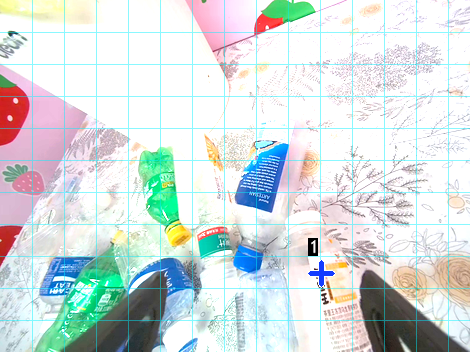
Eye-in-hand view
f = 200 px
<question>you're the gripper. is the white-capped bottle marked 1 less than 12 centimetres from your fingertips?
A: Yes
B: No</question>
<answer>A: Yes</answer>
